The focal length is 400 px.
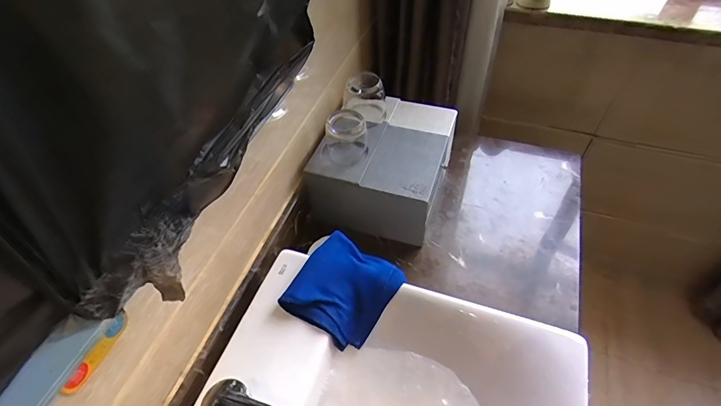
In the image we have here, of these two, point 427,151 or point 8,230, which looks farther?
point 427,151

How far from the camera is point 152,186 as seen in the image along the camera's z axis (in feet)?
1.136

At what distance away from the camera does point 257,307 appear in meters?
0.538

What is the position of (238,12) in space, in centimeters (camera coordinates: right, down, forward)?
(-10.6, -16.5, 34.3)

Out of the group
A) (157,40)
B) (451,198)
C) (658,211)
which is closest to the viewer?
(157,40)

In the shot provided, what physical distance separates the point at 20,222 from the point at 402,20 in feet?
2.788

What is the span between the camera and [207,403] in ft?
1.200

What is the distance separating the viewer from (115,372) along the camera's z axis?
40.9 centimetres

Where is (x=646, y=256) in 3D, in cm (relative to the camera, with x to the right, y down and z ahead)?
(100.5, 18.8, 139.2)

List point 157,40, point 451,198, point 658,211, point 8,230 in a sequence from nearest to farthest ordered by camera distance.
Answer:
point 8,230
point 157,40
point 451,198
point 658,211

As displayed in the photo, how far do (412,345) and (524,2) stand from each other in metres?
0.913

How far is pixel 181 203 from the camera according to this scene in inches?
15.41

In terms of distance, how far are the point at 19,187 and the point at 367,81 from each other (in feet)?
2.064

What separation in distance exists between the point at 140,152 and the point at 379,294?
13.73 inches

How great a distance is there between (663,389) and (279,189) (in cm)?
132.5

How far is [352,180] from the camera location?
2.218 feet

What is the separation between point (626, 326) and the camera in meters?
1.314

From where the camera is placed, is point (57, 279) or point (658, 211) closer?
point (57, 279)

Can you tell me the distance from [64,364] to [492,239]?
0.664 m

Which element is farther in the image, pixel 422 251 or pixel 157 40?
pixel 422 251

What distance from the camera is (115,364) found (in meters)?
0.405

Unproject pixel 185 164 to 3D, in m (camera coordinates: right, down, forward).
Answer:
(-0.171, -0.037, 0.387)

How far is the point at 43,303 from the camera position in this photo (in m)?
0.296
